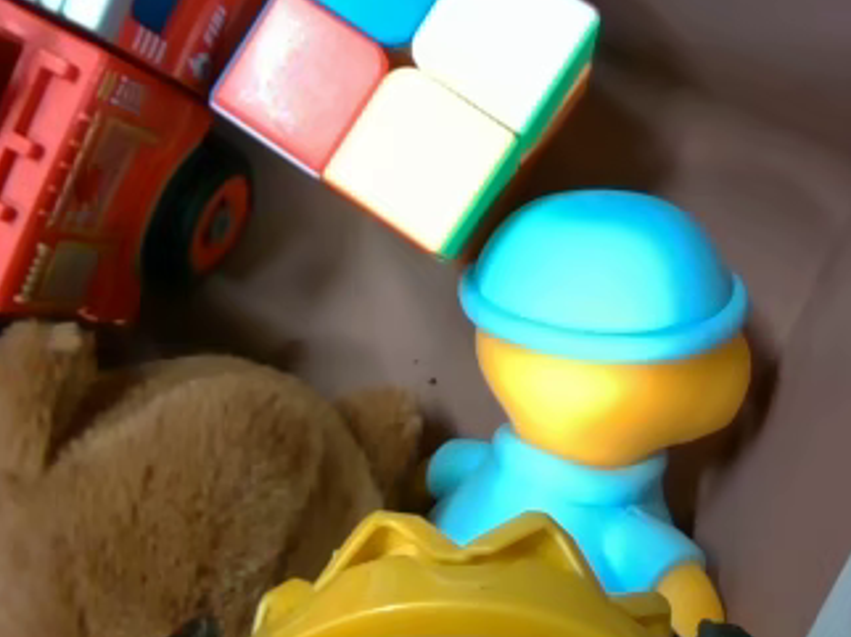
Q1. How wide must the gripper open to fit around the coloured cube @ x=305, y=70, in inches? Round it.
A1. Best guess: 1 in.

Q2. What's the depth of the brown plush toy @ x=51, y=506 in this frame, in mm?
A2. The brown plush toy @ x=51, y=506 sits about 135 mm away.

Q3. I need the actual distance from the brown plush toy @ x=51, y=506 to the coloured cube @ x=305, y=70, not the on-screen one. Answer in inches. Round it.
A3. Looks like 3 in.

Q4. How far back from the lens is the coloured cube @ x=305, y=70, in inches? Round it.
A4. About 6 in from the camera.

